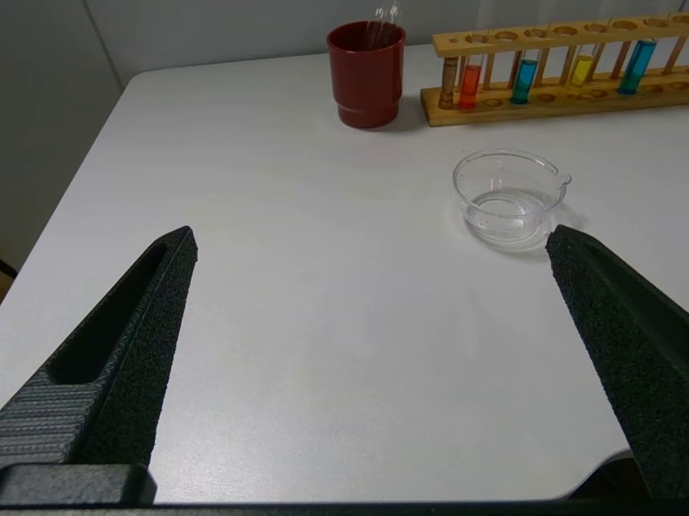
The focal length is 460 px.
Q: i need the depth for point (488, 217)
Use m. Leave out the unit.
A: 0.386
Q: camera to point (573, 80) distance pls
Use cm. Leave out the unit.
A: 50.5
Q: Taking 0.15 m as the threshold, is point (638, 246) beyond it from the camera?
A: yep
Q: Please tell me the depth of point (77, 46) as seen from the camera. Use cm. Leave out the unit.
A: 64.5
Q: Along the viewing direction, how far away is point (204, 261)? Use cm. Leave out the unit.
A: 38.9
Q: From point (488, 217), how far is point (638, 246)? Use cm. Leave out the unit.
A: 11.4
